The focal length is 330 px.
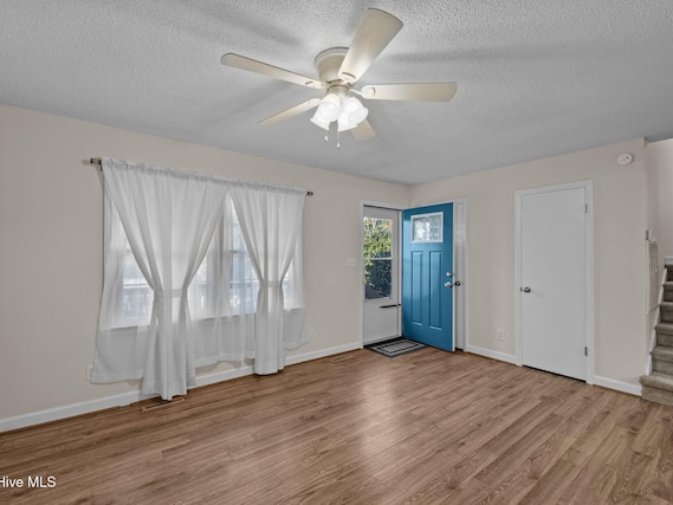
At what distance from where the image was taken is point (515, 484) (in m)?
1.92

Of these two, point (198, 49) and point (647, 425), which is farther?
point (647, 425)

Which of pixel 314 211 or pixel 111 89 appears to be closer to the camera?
pixel 111 89

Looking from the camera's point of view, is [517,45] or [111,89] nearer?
[517,45]

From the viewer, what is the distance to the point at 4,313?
7.53 ft

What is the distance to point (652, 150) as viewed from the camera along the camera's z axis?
339 centimetres

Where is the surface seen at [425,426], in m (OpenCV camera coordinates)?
(0.68, 1.33, 2.52)

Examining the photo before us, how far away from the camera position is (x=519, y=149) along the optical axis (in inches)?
133

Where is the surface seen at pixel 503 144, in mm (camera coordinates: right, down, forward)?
(1611, -1044, 3217)

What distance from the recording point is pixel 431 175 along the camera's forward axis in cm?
444

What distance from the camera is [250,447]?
87.6 inches

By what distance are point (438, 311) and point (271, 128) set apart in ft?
10.6

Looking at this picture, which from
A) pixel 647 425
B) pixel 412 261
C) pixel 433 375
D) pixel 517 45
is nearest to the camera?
pixel 517 45

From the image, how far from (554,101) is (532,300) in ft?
7.49

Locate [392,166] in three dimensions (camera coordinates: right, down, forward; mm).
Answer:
(661, -1038, 3943)

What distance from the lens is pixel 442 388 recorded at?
3.22 metres

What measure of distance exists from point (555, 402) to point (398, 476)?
1.85 meters

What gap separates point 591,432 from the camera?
2.48 meters

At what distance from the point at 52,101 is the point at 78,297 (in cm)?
147

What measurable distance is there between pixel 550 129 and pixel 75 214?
3996 mm

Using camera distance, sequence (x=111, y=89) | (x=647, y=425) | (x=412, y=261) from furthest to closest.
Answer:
(x=412, y=261), (x=647, y=425), (x=111, y=89)

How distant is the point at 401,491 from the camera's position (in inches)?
72.4

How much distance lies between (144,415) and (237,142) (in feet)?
8.29
